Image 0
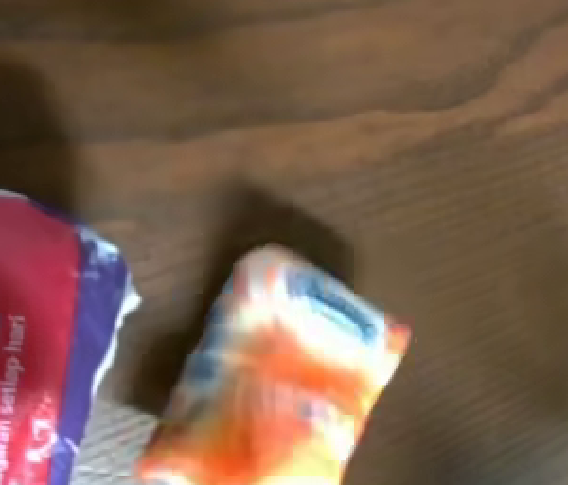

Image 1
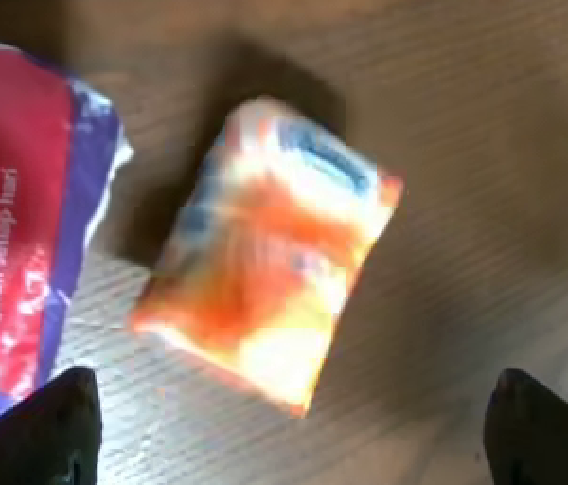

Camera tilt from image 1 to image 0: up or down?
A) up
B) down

A

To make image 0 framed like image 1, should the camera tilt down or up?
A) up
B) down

B

